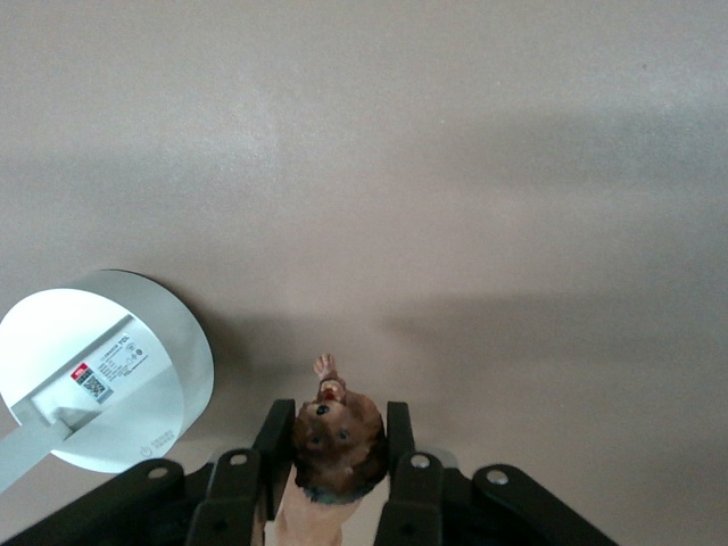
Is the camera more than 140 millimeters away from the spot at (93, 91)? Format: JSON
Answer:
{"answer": true}
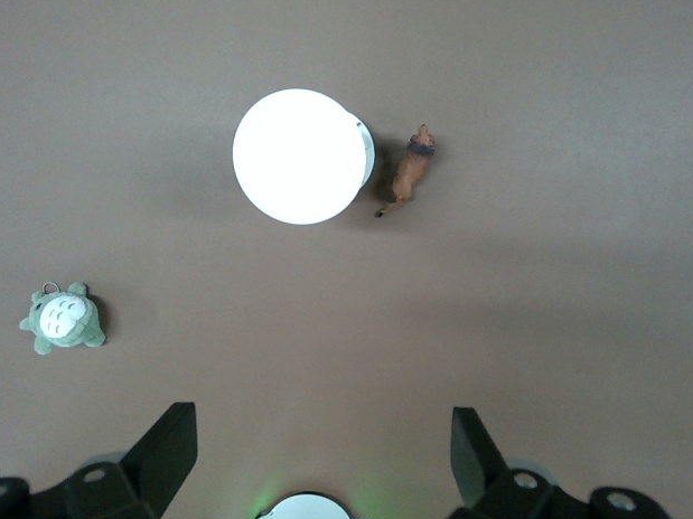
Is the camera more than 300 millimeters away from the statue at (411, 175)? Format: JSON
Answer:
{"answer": true}
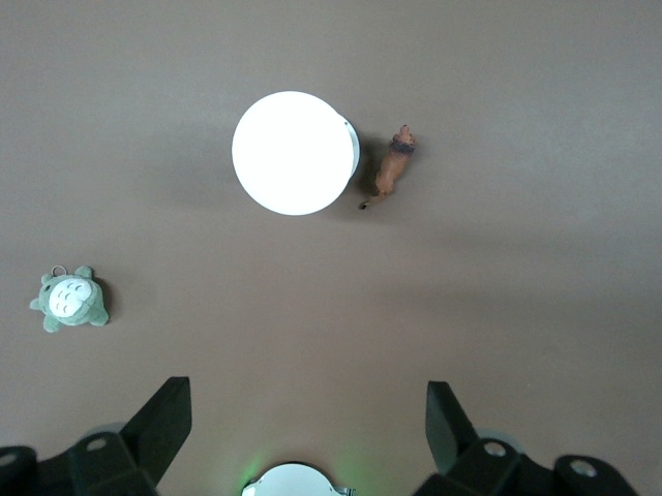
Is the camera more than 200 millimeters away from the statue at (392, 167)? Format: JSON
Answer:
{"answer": true}
